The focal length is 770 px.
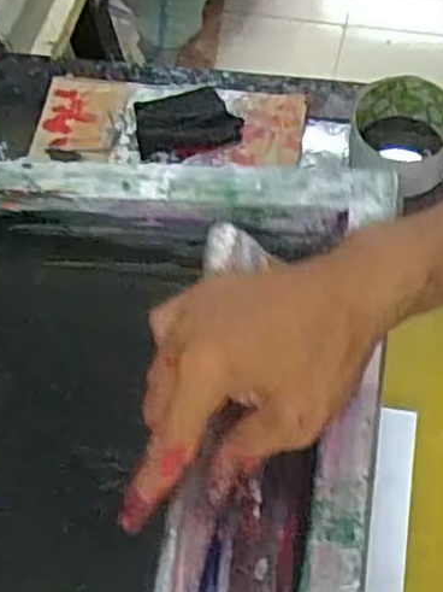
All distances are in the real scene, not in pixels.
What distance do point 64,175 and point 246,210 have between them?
13.0cm

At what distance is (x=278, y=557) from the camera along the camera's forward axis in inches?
14.84

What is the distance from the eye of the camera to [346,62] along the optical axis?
1.835 m

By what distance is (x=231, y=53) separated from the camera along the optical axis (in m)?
1.679

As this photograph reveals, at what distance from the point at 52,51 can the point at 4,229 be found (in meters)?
0.284

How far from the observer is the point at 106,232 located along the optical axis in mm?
539

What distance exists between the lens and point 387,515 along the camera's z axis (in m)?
0.485

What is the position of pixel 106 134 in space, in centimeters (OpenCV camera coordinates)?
(-9.1, -13.0, 62.8)

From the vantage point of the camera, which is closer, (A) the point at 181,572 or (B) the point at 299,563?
(A) the point at 181,572

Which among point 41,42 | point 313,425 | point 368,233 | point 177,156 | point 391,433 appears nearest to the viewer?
point 313,425

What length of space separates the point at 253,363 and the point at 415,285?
0.081 meters

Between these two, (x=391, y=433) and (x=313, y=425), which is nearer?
(x=313, y=425)

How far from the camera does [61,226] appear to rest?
550 mm

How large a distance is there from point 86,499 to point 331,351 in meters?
0.200

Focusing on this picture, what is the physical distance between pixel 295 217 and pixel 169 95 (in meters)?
0.213

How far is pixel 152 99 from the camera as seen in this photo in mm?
641

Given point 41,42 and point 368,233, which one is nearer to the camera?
point 368,233

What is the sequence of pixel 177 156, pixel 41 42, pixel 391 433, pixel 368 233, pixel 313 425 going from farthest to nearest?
pixel 41 42, pixel 177 156, pixel 391 433, pixel 368 233, pixel 313 425

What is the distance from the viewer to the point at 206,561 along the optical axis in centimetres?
34.4

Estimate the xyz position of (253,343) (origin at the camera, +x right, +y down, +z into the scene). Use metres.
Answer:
(0.014, 0.021, 0.336)

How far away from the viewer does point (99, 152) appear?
623mm

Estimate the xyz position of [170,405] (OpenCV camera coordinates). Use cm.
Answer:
(-2.3, 4.9, 34.8)

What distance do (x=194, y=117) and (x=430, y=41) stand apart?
57.52 inches
